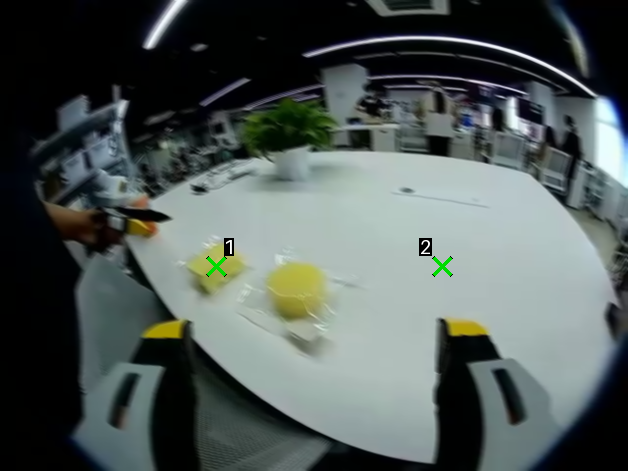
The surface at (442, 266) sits 11.4 in from the camera.
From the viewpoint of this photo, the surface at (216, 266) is 13.0 in away.
